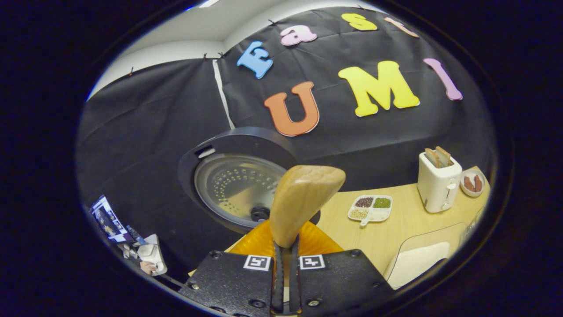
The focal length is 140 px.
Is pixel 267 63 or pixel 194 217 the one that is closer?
pixel 267 63

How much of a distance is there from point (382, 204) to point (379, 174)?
23.2cm

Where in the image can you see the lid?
[235, 180]

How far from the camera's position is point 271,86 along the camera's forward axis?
76.4 centimetres

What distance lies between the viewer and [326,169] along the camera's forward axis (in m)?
0.086

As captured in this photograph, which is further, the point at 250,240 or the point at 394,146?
the point at 394,146

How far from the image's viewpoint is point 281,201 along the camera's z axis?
0.264 ft

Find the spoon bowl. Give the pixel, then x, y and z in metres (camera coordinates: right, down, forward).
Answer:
(301, 198), at (0.011, 0.024, 0.078)

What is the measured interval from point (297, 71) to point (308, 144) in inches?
19.44

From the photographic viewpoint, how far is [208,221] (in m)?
0.937

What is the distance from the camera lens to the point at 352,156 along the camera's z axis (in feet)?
2.123

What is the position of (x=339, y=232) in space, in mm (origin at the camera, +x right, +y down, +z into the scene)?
(192, 274, 394)

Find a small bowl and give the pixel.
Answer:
(473, 182)

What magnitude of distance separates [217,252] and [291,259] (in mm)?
47

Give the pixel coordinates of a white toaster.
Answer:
[437,180]

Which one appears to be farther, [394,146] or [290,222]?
[394,146]

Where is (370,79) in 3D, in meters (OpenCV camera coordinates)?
(0.431, -0.458, 0.478)

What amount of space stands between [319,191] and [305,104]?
2.379ft

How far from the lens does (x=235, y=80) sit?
87.8 cm

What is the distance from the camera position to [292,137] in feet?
2.584

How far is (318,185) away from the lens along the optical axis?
76 mm
